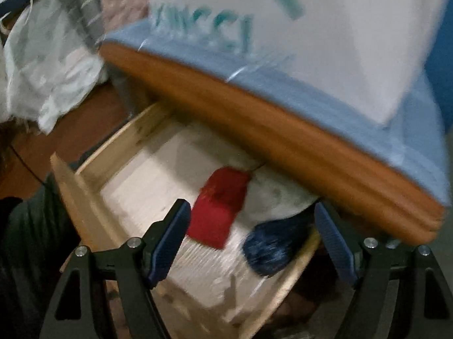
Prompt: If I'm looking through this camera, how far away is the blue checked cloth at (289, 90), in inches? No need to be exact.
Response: 5 inches

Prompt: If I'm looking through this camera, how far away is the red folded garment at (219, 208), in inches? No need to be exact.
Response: 10 inches

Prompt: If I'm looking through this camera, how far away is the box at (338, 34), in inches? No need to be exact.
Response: 4 inches

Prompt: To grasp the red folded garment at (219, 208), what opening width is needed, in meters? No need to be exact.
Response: 0.06 meters

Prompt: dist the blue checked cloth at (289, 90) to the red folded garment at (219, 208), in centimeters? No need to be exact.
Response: 20 centimeters

